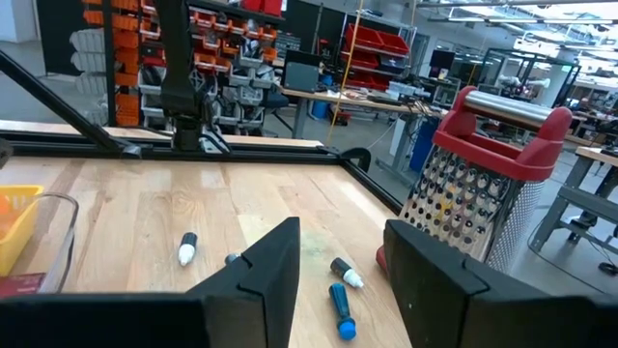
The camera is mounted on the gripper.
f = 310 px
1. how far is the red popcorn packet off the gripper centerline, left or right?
The lateral offset of the red popcorn packet from the gripper fingertips is 0.253 m to the left.
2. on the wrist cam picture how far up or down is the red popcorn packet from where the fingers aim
For the arm to point straight at the red popcorn packet, its up/down shift in the gripper's own frame is 0.122 m down.
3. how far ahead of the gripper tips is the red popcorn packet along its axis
For the fingertips to be even with the red popcorn packet, the arm must advance 0.114 m.
